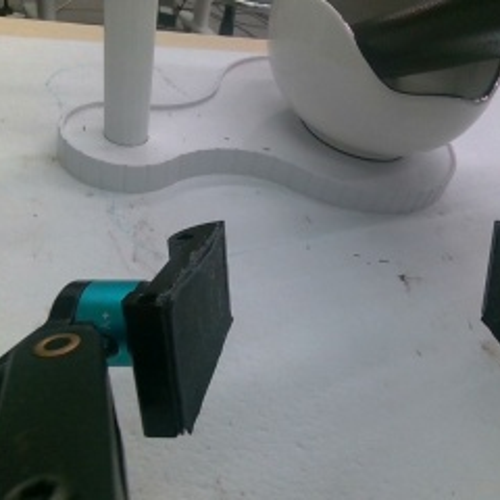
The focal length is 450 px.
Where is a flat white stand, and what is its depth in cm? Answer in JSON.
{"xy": [240, 155], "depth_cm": 24.3}
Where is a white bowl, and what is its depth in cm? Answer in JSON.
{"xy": [367, 98], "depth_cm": 22.5}
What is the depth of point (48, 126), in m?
0.23
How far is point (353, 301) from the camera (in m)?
0.21
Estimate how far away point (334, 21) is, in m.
0.21
